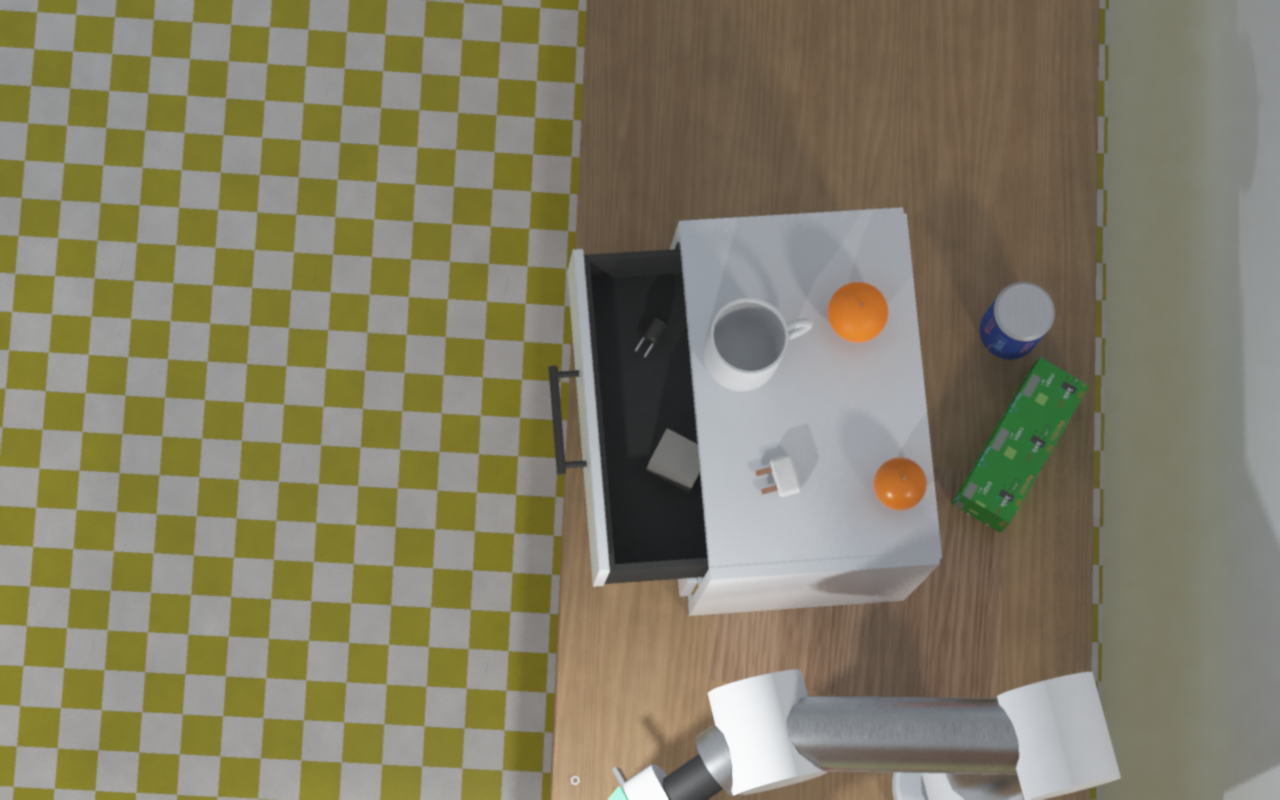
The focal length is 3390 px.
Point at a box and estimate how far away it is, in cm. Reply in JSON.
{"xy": [1020, 444], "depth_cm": 411.1}
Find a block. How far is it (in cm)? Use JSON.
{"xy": [676, 460], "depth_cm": 393.0}
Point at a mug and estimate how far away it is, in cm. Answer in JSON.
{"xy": [748, 343], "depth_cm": 390.3}
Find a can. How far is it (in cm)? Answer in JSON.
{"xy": [1016, 320], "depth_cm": 410.1}
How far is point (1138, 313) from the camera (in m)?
4.68
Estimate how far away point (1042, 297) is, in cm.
410.9
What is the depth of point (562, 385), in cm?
482.1
